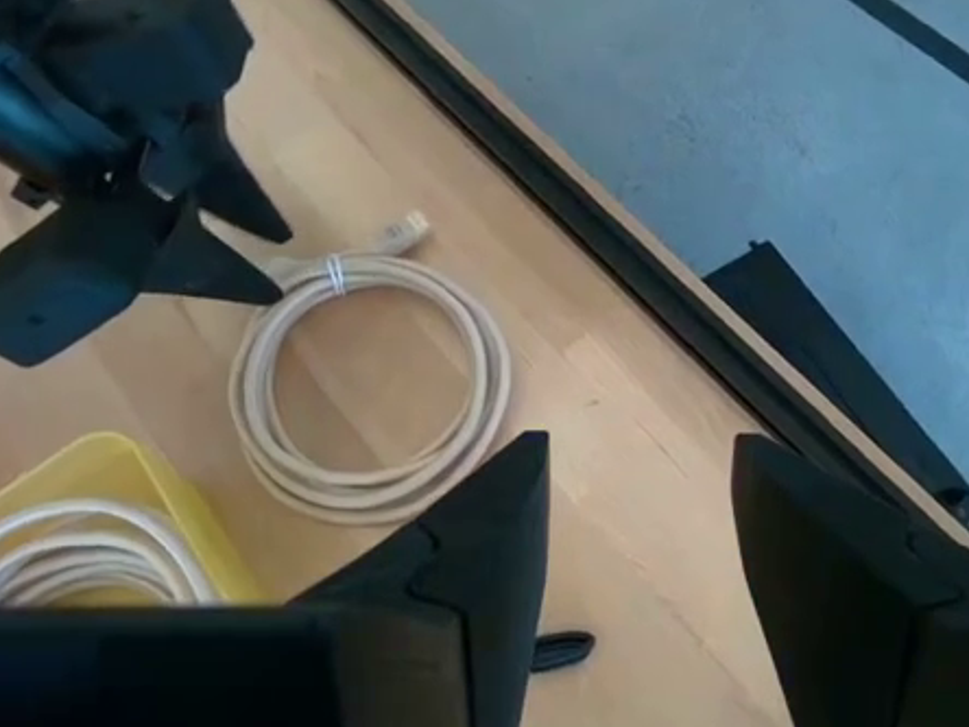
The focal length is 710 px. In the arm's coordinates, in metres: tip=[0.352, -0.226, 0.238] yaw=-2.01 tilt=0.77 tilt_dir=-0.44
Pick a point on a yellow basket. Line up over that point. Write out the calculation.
Yellow basket: at (108, 468)
Where the gripper would land: (605, 591)
Error right in the image: about -0.219 m
Error up in the image: about 0.045 m
Image right, in the arm's axes = (cos(yaw), sin(yaw)) = (cos(-2.01), sin(-2.01)) = (-0.425, -0.905)
Image up, in the arm's axes = (-sin(yaw), cos(yaw)) = (0.905, -0.425)
Move = error right * image right + error up * image up = -0.219 * (-0.425, -0.905) + 0.045 * (0.905, -0.425) = (0.134, 0.179) m
Goal = tip + move = (0.352, -0.226) + (0.134, 0.179) = (0.486, -0.047) m
Length of the move = sqrt(0.134^2 + 0.179^2) = 0.224 m
Lined up already (within 0.02 m)? 0.224 >= 0.02, so no
